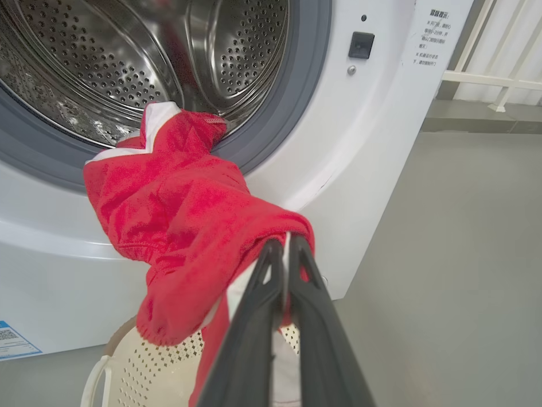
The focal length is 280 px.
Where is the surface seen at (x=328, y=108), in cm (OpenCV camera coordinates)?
(6.1, -9.8, 29.1)

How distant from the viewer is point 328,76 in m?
0.27

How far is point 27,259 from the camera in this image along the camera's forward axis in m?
0.31

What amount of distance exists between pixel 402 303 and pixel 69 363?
614 mm

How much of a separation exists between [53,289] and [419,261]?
70.4 cm

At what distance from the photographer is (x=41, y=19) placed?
0.48m

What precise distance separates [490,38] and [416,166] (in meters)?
0.92

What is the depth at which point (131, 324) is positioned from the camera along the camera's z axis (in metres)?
0.36

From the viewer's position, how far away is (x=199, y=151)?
1.001 feet

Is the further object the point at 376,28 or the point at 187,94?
the point at 187,94

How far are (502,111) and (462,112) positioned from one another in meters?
0.29

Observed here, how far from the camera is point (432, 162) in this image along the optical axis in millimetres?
1054

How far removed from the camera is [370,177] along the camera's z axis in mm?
341

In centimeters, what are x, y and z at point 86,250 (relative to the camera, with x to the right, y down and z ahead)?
(-20.5, 5.3, 32.6)

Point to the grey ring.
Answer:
[283,134]

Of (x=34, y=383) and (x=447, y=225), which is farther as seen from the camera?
(x=447, y=225)

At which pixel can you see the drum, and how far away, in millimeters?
(99, 64), 535 millimeters

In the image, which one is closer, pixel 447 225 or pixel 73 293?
pixel 73 293

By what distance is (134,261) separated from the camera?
0.34 meters
